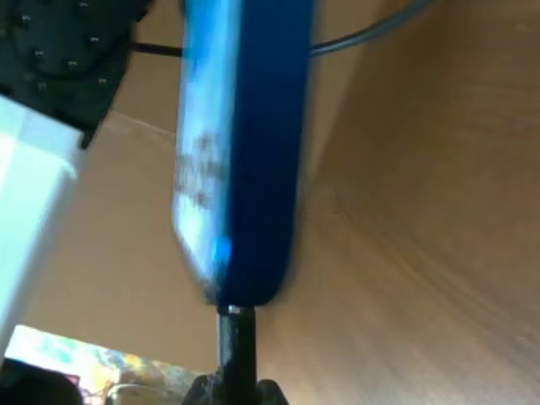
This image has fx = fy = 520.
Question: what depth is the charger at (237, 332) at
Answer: 8.5 cm

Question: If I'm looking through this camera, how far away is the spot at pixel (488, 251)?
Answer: 44.0 cm

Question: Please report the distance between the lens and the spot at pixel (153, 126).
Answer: 79.8 cm

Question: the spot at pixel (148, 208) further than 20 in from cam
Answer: Yes

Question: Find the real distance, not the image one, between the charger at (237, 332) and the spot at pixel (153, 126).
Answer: 74.8 cm

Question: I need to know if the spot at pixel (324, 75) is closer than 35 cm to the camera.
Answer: No

